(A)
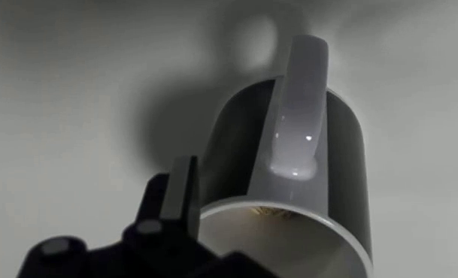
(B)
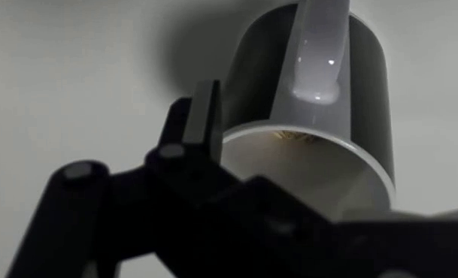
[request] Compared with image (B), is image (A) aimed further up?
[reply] Yes.
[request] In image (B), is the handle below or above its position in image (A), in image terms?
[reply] Above.
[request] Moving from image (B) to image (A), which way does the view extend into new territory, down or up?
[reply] Up.
